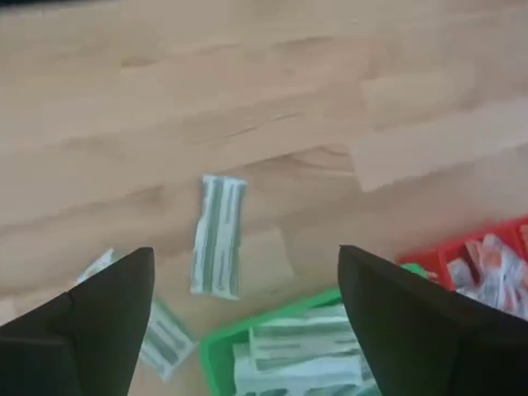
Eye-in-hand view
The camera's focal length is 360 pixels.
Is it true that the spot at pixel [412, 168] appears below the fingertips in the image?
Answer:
no
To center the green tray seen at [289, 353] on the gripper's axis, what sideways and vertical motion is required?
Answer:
right by 3.8 cm, down by 12.3 cm
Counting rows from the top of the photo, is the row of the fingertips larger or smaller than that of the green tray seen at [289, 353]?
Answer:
smaller
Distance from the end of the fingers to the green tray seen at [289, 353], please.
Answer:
~15.7 cm
